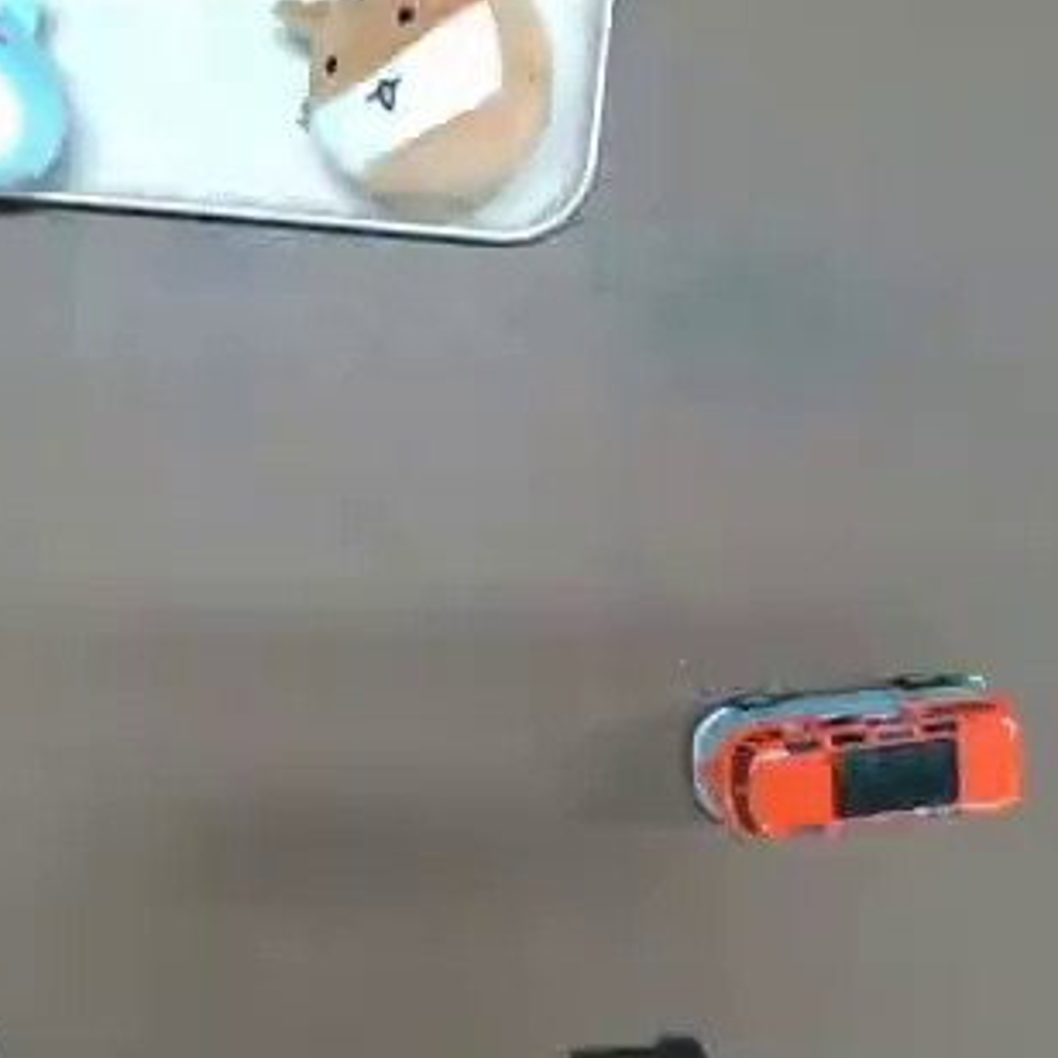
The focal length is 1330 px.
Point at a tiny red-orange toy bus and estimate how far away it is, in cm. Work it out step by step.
Pixel: (788, 767)
Edges: (695, 771), (1017, 741)
Span in the image = sqrt((1017 - 695)**2 + (771 - 741)**2) = 323 px
True span ~ 12.5 cm
Depth = focal length * true span / span in the image = 1330 * 12.5 / 323 = 51.5 cm
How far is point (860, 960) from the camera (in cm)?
58.9
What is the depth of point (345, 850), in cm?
57.4
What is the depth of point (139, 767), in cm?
56.5
